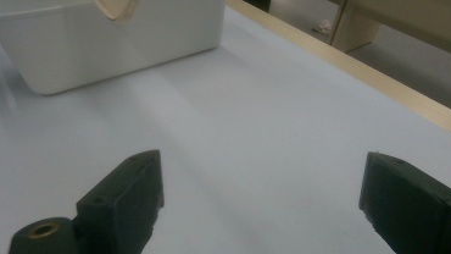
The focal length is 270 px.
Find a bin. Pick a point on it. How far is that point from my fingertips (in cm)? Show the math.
Where the fingertips would meet: at (258, 161), depth ≈ 11.2 cm
Bin: at (102, 42), depth ≈ 29.9 cm
Forward = object depth - fingertip depth = 29.9 - 11.2 = 18.7 cm
Right of the fingertips ≈ -16.1 cm
Down from the fingertips ≈ -12.5 cm
Total distance = √(forward² + right² + down²) = √(18.7² + (-16.1)² + (-12.5)²) = 27.7 cm
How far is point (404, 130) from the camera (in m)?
0.316
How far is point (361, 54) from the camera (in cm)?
198.4
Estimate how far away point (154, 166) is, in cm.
8.9
